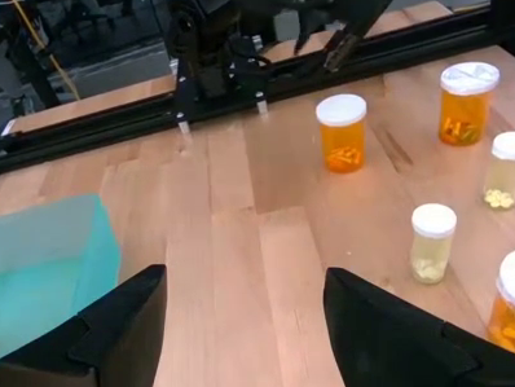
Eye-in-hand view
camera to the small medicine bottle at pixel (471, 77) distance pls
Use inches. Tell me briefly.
Around 14.6 in.
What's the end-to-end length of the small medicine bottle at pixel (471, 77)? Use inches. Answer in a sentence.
I'd say 3.0 in.
